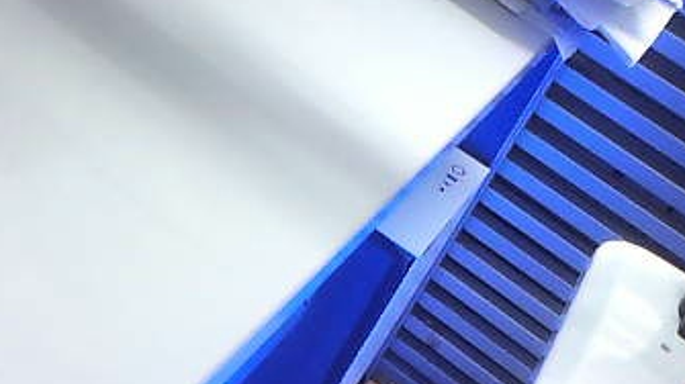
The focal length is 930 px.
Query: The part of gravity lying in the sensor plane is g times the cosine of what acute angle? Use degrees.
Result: 37°
